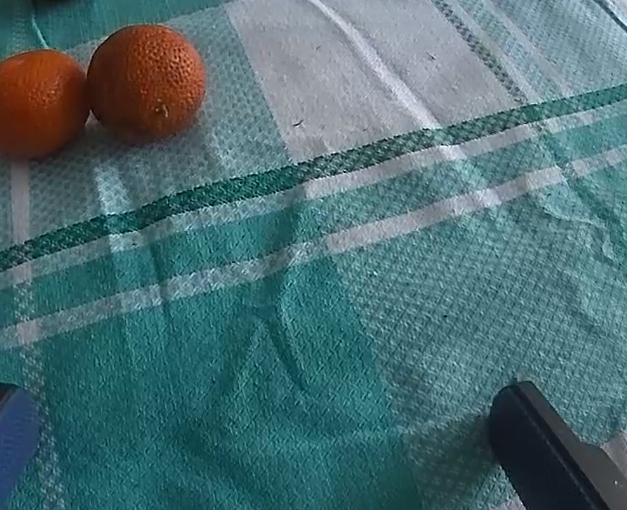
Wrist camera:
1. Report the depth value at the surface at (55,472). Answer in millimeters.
98 millimeters
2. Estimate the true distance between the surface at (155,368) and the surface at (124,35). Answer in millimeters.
82 millimeters
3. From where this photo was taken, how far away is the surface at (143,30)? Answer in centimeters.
12.2 centimeters
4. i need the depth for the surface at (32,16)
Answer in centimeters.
16.8 centimeters
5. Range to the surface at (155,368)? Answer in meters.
0.111 meters
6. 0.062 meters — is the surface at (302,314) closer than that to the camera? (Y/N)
N
